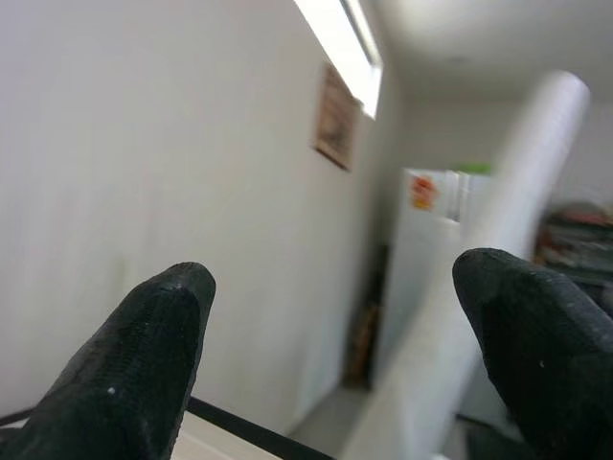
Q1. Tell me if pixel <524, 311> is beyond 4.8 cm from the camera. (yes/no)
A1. Yes.

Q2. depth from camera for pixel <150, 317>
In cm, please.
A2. 7.0 cm.

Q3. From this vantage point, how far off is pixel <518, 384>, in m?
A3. 0.072 m.

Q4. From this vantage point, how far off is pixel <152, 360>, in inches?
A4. 2.6 in.

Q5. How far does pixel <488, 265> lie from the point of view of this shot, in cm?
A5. 8.7 cm.

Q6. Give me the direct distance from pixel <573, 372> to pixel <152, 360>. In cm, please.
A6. 6.8 cm.

